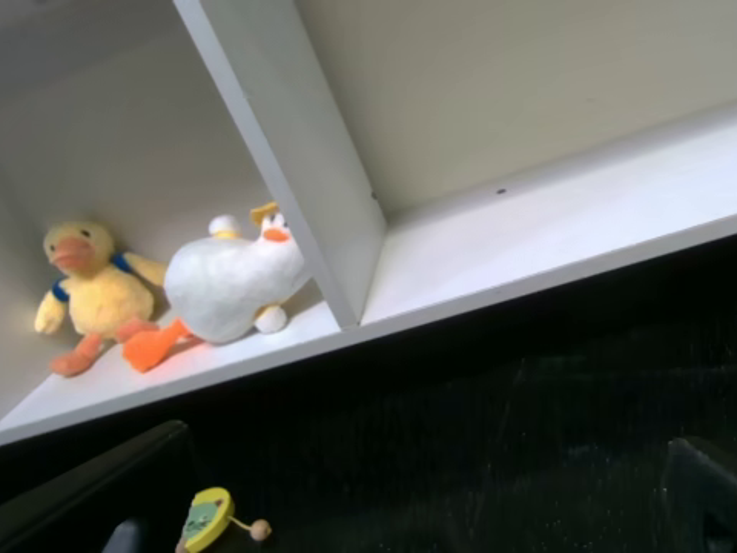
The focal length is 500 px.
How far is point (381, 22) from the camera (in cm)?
41.1
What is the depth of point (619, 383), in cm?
32.3
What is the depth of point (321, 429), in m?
0.391
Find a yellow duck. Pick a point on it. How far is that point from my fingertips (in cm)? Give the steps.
Where the fingertips would meet: at (438, 436), depth ≈ 9.9 cm
Yellow duck: at (106, 298), depth ≈ 42.5 cm
Forward = object depth - fingertip depth = 42.5 - 9.9 = 32.6 cm
Right of the fingertips ≈ -28.1 cm
Down from the fingertips ≈ -1.6 cm
Distance = sqrt(forward^2 + right^2 + down^2) = sqrt(32.6^2 + (-28.1)^2 + (-1.6)^2) = 43.1 cm
